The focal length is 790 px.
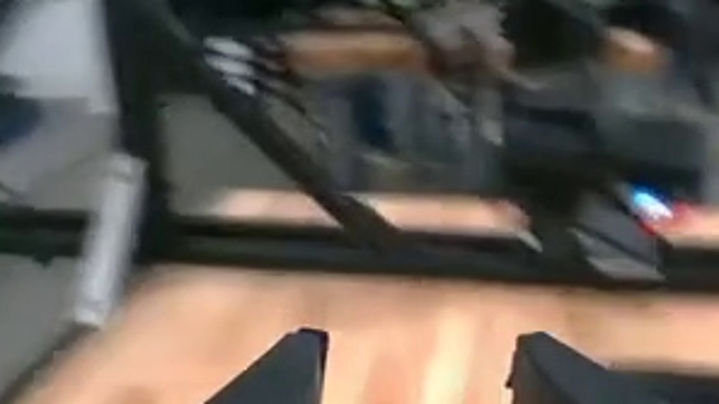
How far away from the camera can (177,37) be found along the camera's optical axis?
2.230 ft

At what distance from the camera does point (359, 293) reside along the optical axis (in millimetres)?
676

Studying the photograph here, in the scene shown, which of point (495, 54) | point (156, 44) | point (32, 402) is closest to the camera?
point (495, 54)

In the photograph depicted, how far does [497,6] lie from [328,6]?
1818mm

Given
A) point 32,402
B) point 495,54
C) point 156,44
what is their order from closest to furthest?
point 495,54, point 32,402, point 156,44

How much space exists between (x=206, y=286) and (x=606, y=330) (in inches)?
13.50

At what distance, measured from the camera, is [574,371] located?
91 mm

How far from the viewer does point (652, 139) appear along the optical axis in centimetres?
60.1

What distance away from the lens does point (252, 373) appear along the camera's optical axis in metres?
0.09

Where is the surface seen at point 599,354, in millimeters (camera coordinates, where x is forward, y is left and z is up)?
(563, -173, -110)

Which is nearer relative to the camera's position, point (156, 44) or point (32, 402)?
point (32, 402)

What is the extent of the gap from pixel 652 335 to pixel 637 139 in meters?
0.15

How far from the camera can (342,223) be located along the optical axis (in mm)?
715

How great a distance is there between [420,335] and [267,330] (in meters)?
0.12

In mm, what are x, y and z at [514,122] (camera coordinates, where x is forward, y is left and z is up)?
(619, -121, 62)

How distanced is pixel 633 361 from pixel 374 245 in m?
0.25

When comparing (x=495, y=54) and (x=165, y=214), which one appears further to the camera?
(x=165, y=214)

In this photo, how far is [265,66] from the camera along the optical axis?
6.050 feet

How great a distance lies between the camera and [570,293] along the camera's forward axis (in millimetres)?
652

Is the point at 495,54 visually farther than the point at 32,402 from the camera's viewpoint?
No

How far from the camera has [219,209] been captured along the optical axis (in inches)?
32.31

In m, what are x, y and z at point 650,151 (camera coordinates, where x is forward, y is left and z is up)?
(0.600, -0.221, 0.038)

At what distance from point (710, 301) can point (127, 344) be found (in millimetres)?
466
